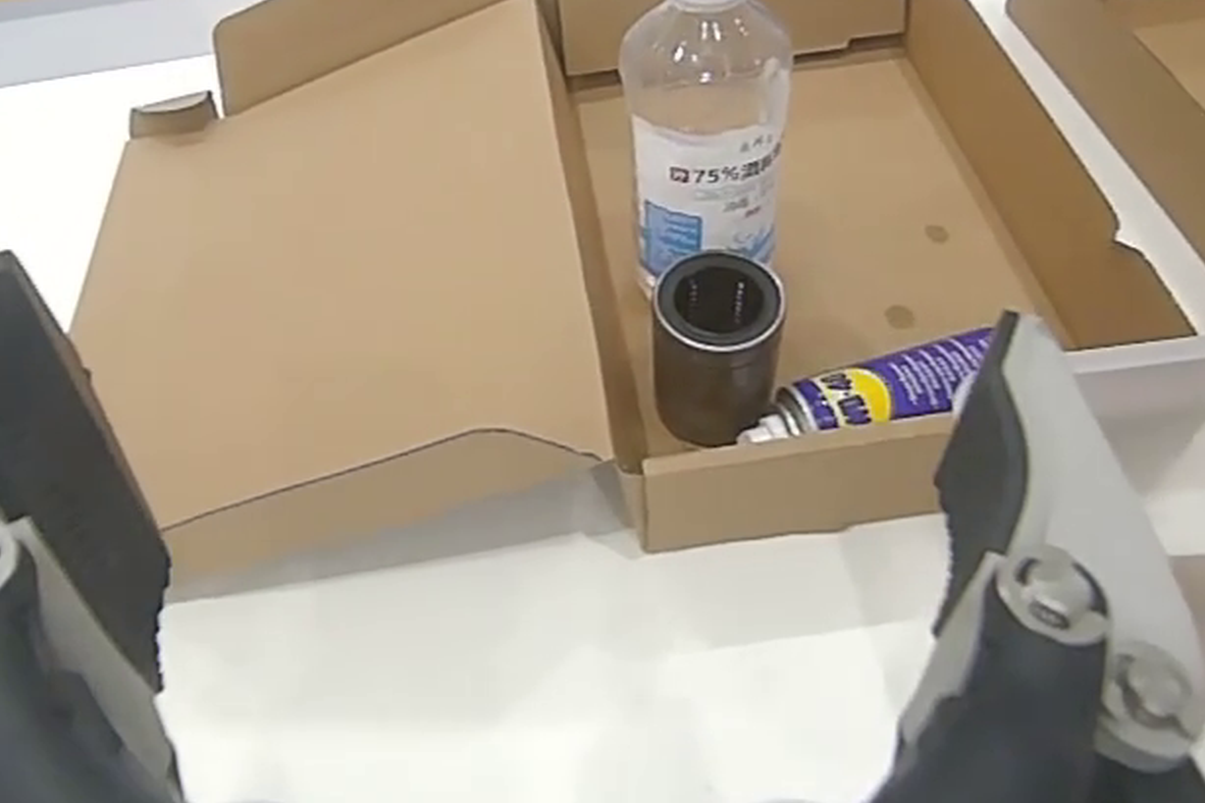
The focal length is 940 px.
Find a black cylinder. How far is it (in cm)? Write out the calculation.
Location: (717, 350)
Edge pixels: (651, 351), (779, 348)
Apparent size = sqrt((779 - 651)^2 + (351 - 348)^2) = 128 px
Real size: about 4.8 cm
Depth = focal length * real size / apparent size = 940 * 4.8 / 128 = 35.2 cm
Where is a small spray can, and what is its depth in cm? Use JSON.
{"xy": [868, 395], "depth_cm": 35.5}
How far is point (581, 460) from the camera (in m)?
0.324
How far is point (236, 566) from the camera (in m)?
0.351
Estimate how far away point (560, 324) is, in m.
0.371
